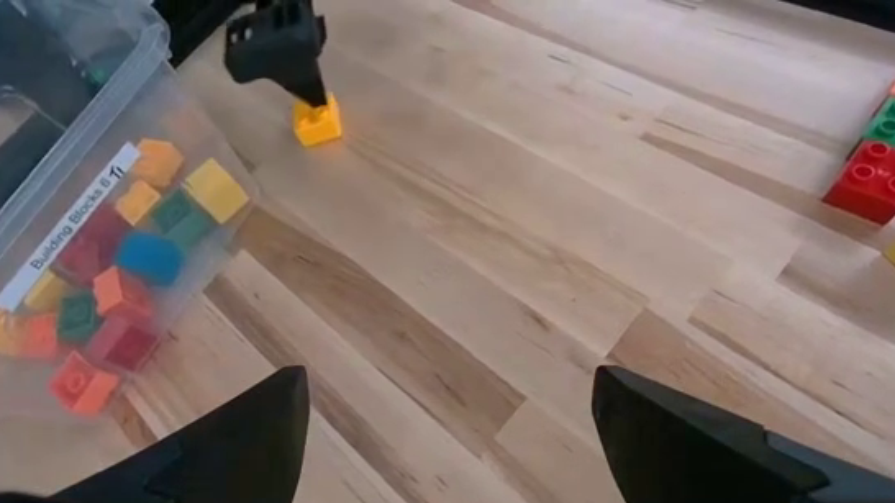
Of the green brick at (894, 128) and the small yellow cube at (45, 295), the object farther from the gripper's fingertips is the green brick.
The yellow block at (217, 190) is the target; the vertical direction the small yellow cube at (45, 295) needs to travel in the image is up.
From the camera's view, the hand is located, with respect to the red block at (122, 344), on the right.
